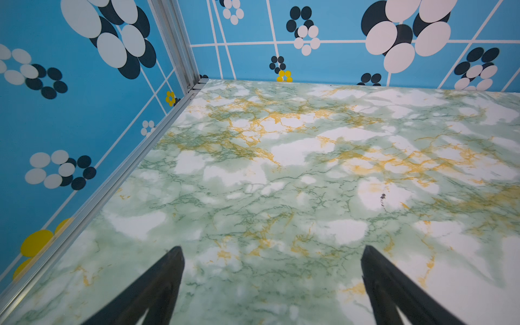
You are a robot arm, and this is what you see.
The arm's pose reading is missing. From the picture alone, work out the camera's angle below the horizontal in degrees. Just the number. 48
